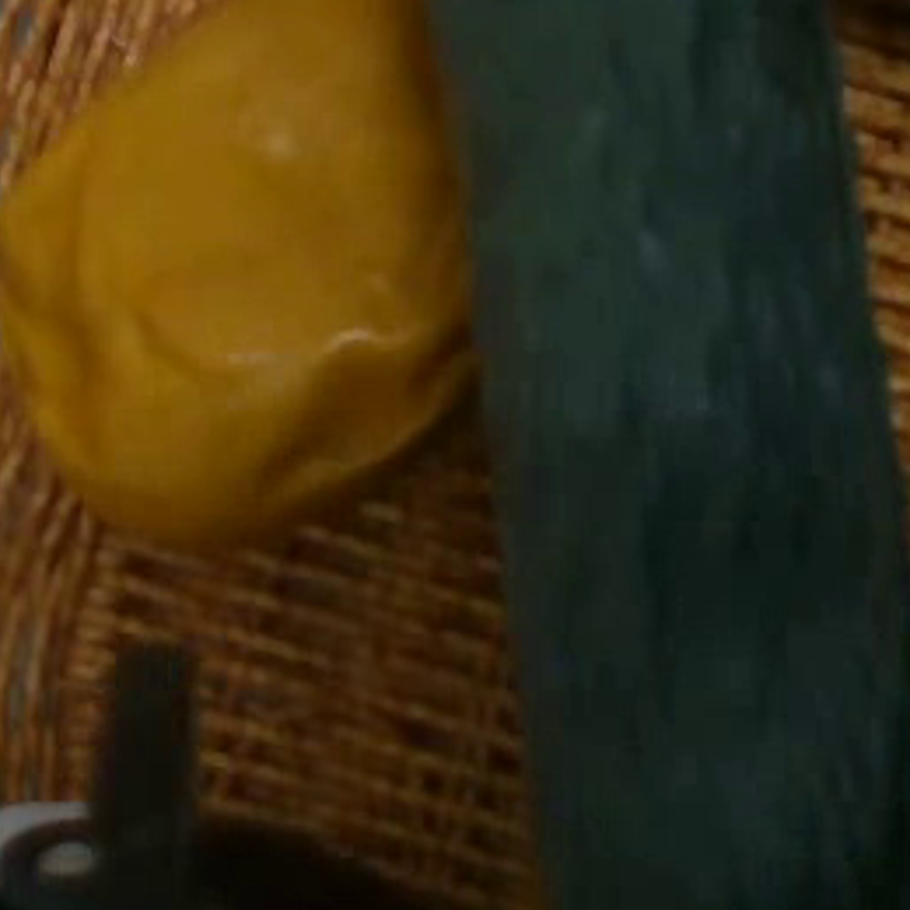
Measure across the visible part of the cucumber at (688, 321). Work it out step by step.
True span ~ 3.5 cm
Edges: (483, 349), (867, 297)
Apparent span = sqrt((867 - 483)**2 + (349 - 297)**2) = 388 px
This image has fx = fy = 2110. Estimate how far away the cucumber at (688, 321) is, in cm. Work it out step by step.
Distance from the camera = focal length * true span / apparent span = 2110 * 3.5 / 388 = 19.0 cm
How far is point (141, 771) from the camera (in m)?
0.15
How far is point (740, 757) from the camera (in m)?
0.18
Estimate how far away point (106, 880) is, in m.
0.13
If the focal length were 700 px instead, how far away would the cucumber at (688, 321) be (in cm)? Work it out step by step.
Distance from the camera = focal length * true span / apparent span = 700 * 3.5 / 388 = 6.3 cm
